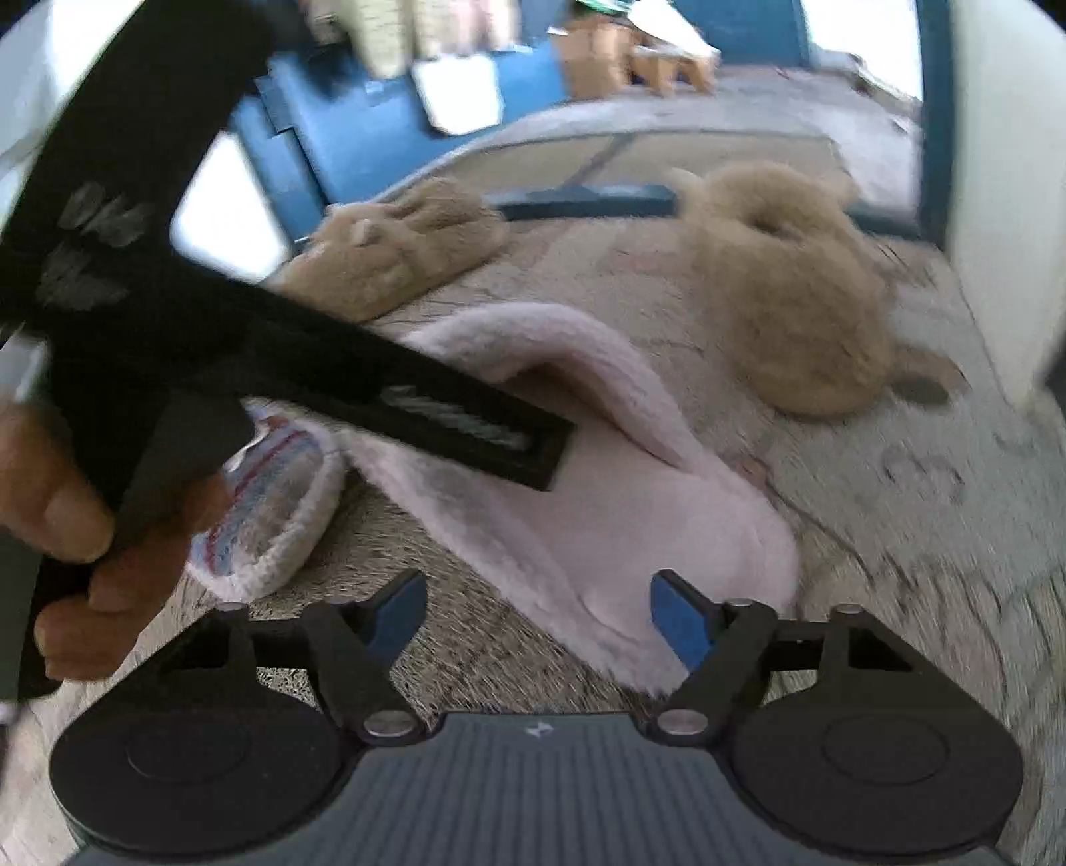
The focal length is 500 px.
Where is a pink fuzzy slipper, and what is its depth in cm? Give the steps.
Pixel: (638, 500)
Edges: (496, 587), (667, 393)
Apparent size = √((667 − 496)² + (587 − 393)²) = 259 px
Real size ≈ 10.4 cm
Depth = focal length × real size ÷ apparent size = 500 × 10.4 ÷ 259 = 20.1 cm
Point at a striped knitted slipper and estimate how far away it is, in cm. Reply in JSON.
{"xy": [286, 482], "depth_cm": 24.1}
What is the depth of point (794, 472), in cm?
21.7
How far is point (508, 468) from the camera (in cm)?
11.3
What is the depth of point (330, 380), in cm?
8.8
